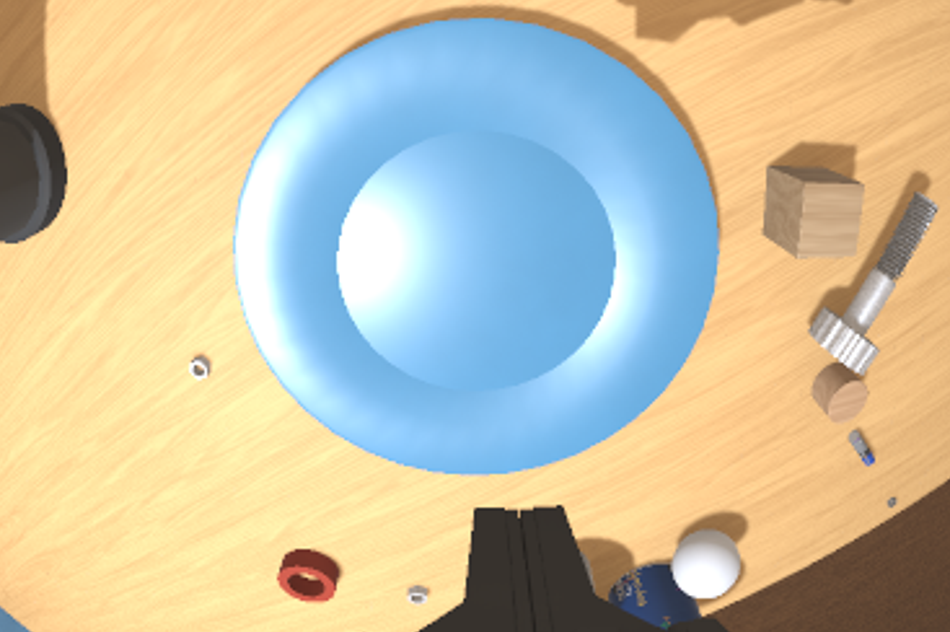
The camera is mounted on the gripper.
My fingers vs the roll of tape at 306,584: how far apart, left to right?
The off-center distance of the roll of tape from the gripper centerline is 14.2 centimeters left.
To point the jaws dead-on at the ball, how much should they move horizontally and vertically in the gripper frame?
For a straight-on approach to the ball, shift the end effector 17.4 centimeters right and 23.4 centimeters down.
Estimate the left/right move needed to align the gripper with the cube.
To line the gripper up with the cube, it needs to move 17.2 centimeters right.
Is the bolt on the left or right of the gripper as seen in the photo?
Measured against the claw, the bolt lies right.
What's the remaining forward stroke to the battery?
Counting only the direction the gripper points, the battery is ahead of the jaw tips by 21.6 centimeters.
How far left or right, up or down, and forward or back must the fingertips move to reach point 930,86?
The arm brings its fingertips to point 930,86 by translating the gripper 29.0 centimeters right, 12.0 centimeters up and 21.5 centimeters forward.
